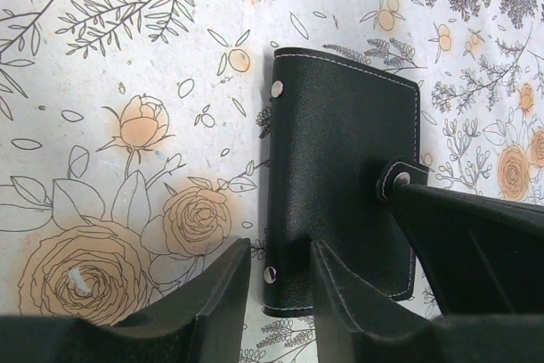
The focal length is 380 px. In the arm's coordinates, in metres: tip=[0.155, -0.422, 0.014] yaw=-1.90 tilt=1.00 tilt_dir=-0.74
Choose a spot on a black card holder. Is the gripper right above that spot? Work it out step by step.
Black card holder: at (345, 107)
Going straight down, the gripper lands at: (280, 246)
Error right in the image ≈ 0.029 m
Error up in the image ≈ 0.057 m
Image right, in the arm's axes = (cos(yaw), sin(yaw)) = (cos(-1.90), sin(-1.90)) = (-0.323, -0.946)
Image up, in the arm's axes = (-sin(yaw), cos(yaw)) = (0.946, -0.323)
Move = error right · image right + error up · image up = 0.029 · (-0.323, -0.946) + 0.057 · (0.946, -0.323) = (0.045, -0.046) m
New position = tip + move = (0.155, -0.422) + (0.045, -0.046) = (0.200, -0.468) m
Length of the move = √(0.045² + (-0.046)²) = 0.064 m
Lined up (within 0.02 m)? 0.064 ≥ 0.02, so no
